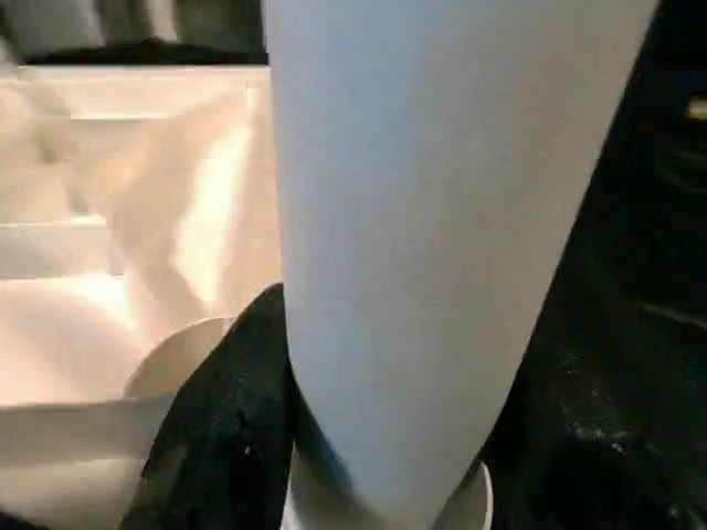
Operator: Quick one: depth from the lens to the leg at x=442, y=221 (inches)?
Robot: The leg at x=442, y=221 sits about 1.9 inches away.
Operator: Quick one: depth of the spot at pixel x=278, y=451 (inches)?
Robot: The spot at pixel x=278, y=451 sits about 2.7 inches away.
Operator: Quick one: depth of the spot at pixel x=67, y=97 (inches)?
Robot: The spot at pixel x=67, y=97 sits about 14.0 inches away.
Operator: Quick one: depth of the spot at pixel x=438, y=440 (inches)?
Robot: The spot at pixel x=438, y=440 sits about 2.7 inches away.
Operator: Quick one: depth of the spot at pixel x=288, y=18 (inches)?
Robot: The spot at pixel x=288, y=18 sits about 1.7 inches away.
